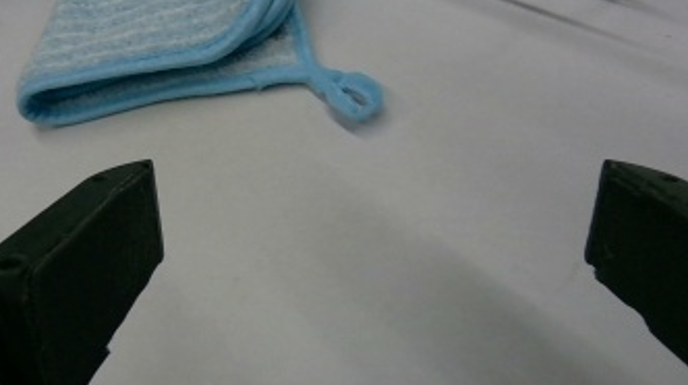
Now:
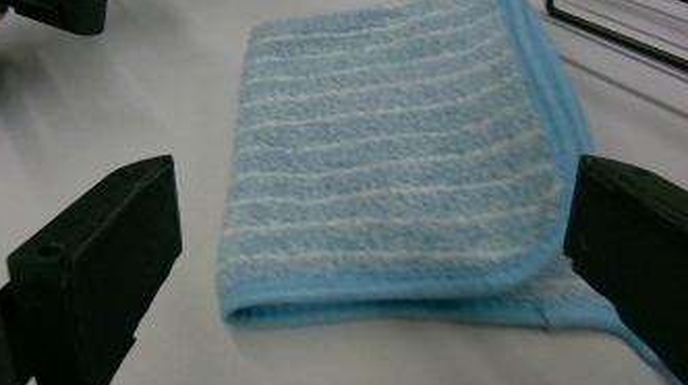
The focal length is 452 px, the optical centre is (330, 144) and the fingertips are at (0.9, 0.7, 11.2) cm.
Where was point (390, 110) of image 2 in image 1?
out of view
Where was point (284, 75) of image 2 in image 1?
out of view
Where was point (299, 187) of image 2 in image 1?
[93, 27]
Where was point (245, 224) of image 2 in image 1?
[44, 51]
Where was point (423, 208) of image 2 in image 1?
[173, 19]
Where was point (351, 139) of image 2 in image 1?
out of view
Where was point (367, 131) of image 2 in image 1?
out of view
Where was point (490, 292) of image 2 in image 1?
[204, 59]
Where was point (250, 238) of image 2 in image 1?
[45, 57]
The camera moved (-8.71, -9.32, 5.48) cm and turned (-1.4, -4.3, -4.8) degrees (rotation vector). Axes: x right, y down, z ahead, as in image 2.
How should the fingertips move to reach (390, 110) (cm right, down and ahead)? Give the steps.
Match in image 1: out of view, so can't triangulate
Depth: about 19.1 cm
Right of the camera = (x - centre x) * depth / focal length = (390 - 330) * 19.1 / 452 = 2.5 cm
Down from the camera = (y - centre y) * depth / focal length = (110 - 144) * 19.1 / 452 = -1.4 cm
Offset = (right, down, depth) - fingertips = (2.5, -1.4, 19.1) - (0.9, 0.7, 11.2) = (1.6, -2.1, 7.9) cm
Is that point where the fingertips would close? no
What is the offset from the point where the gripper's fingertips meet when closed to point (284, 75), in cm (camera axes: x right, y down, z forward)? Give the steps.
Match in image 1: out of view, so can't triangulate
Depth: about 21.6 cm
Right of the camera = (x - centre x) * depth / focal length = (284 - 330) * 21.6 / 452 = -2.2 cm
Down from the camera = (y - centre y) * depth / focal length = (75 - 144) * 21.6 / 452 = -3.3 cm
Offset = (right, down, depth) - fingertips = (-2.2, -3.3, 21.6) - (0.9, 0.7, 11.2) = (-3.1, -4.0, 10.4) cm
Is that point where the fingertips would close? no
